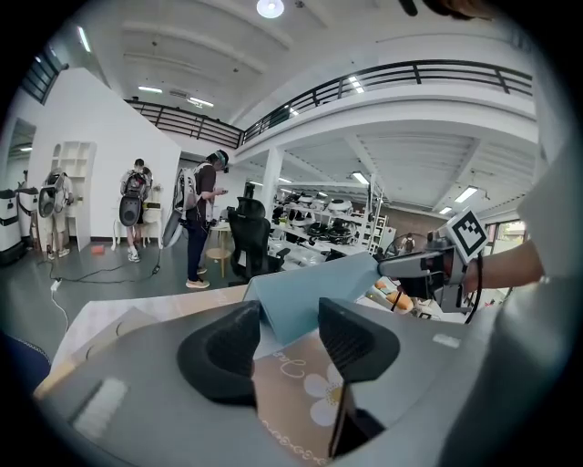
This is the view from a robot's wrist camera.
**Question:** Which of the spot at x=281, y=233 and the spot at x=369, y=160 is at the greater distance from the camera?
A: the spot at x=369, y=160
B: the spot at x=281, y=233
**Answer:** B: the spot at x=281, y=233

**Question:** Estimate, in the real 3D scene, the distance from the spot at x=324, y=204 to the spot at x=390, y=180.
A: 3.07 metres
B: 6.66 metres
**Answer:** A: 3.07 metres

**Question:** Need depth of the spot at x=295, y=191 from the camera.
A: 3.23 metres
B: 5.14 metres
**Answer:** A: 3.23 metres

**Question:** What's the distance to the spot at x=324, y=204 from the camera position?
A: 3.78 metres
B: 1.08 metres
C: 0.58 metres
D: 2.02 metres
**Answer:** D: 2.02 metres

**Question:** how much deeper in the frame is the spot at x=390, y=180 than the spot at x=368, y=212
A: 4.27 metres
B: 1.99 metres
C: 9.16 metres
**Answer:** B: 1.99 metres

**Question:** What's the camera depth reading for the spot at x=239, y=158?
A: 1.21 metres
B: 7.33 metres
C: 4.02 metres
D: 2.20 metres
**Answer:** C: 4.02 metres

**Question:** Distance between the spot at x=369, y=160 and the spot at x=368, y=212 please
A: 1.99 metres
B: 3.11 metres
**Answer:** A: 1.99 metres

